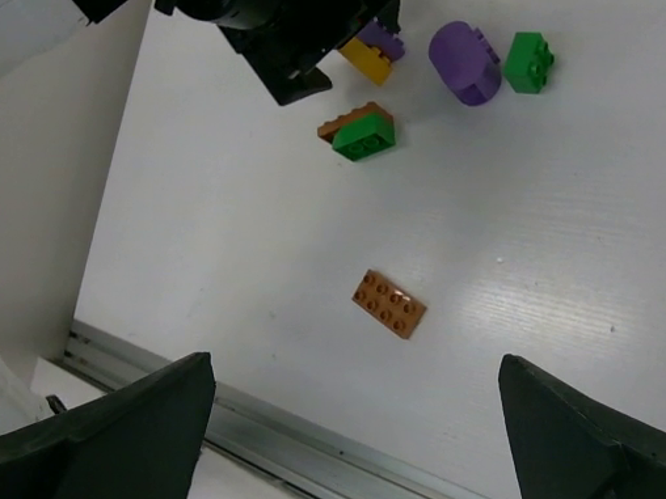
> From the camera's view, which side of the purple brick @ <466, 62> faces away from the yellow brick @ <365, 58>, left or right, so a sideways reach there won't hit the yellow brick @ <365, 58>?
Right
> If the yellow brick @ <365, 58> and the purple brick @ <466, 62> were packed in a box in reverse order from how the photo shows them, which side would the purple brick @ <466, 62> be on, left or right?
Left
